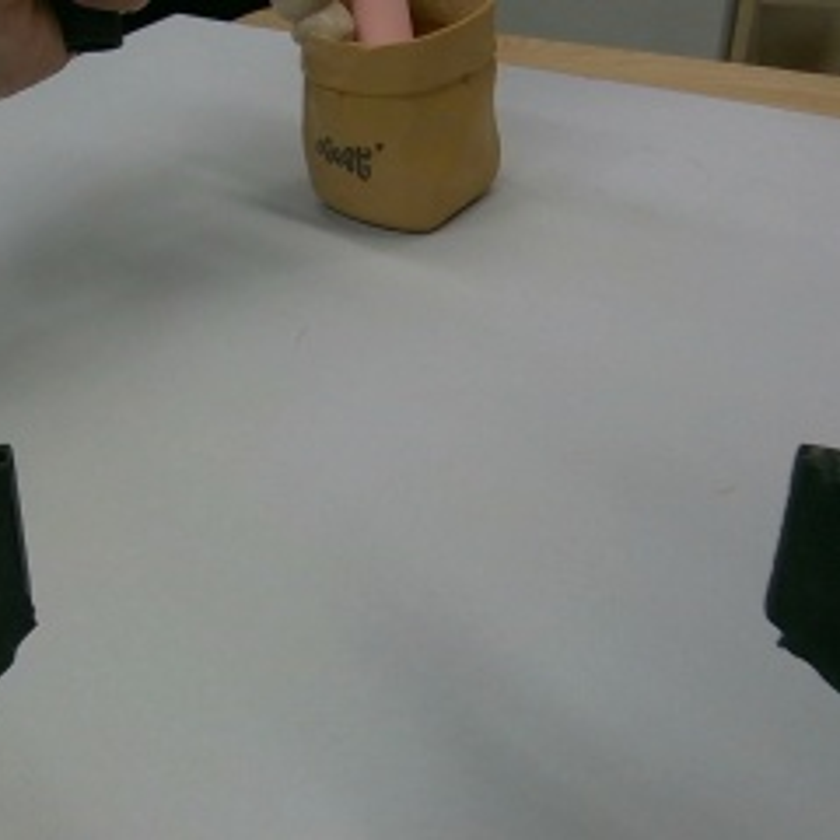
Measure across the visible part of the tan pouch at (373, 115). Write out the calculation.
Physical size: about 7.4 cm
Edges: (306, 115), (491, 115)
Size in pixels = 491 - 306 = 185 px
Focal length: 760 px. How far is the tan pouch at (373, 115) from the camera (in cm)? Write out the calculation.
Depth = focal length * physical size / size in pixels = 760 * 7.4 / 185 = 30.4 cm
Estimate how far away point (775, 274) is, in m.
0.256
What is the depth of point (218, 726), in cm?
17.1
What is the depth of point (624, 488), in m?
0.200
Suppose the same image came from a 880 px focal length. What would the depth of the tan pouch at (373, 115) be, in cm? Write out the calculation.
Depth = focal length * physical size / size in pixels = 880 * 7.4 / 185 = 35.2 cm
